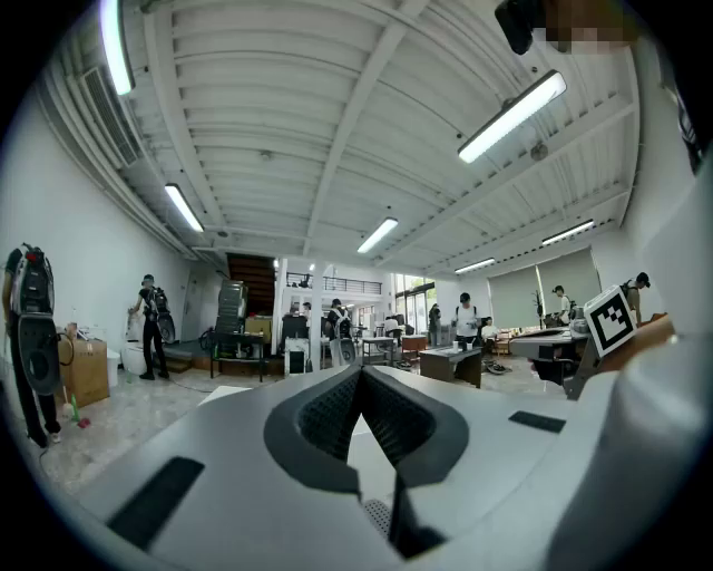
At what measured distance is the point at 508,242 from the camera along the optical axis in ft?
9.228

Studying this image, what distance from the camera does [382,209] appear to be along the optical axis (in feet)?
7.968

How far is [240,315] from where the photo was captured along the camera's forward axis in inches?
122.61

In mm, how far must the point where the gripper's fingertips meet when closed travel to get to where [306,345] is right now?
3226

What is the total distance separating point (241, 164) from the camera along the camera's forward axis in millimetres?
1457

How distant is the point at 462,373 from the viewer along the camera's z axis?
6.753 feet

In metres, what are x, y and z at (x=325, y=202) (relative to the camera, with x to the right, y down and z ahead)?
(-0.495, -1.187, 2.280)

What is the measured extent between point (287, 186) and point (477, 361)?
346.5 centimetres

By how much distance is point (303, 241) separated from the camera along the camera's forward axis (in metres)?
3.424

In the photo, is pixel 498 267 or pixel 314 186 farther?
pixel 498 267

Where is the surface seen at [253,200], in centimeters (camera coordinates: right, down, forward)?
(-157.8, -124.0, 209.0)

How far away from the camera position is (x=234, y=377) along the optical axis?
2433 millimetres

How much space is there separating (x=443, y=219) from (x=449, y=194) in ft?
1.403

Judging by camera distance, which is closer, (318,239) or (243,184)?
(243,184)

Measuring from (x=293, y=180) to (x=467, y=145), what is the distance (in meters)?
1.918

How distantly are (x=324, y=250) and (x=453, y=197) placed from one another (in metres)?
2.877

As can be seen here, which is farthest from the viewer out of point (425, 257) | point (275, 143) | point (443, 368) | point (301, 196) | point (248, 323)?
point (425, 257)

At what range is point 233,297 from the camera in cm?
308.2

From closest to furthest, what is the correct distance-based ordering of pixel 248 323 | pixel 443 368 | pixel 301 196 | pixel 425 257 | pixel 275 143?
pixel 275 143
pixel 443 368
pixel 301 196
pixel 248 323
pixel 425 257

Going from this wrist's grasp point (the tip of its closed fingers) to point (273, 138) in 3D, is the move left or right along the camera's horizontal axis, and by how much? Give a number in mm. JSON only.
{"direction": "left", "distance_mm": 859}

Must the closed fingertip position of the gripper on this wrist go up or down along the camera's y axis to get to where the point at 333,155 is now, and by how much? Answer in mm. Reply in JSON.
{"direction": "up", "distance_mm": 1314}

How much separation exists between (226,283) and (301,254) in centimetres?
179.0

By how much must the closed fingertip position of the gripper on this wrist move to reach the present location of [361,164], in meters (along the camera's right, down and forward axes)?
(0.011, -1.384, 1.528)

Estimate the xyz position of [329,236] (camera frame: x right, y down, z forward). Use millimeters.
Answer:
(-623, -951, 3311)

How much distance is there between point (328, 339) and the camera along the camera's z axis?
351.4 cm

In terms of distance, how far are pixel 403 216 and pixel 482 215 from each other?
1.368 m

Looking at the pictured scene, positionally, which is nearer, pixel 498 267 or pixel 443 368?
pixel 443 368
